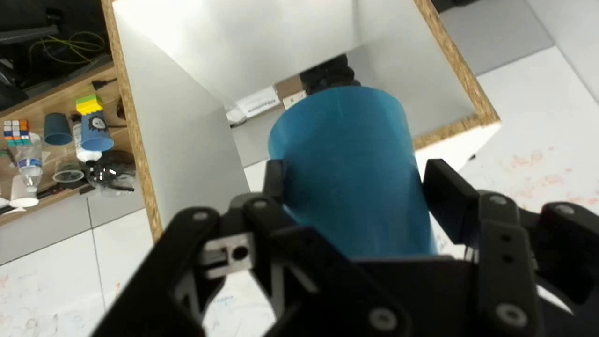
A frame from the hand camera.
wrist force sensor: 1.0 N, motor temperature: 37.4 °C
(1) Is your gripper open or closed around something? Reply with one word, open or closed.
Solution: Closed
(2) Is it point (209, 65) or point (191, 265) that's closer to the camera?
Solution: point (191, 265)
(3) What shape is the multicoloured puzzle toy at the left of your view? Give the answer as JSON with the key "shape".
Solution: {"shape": "cube"}
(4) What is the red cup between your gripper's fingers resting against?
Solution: The cup between my gripper's fingers is blue, not red.
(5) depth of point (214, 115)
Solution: ~53.5cm
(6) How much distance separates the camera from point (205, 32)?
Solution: ~46.0cm
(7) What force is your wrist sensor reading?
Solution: 1.0 N
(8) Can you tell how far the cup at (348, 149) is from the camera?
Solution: ~14.8cm
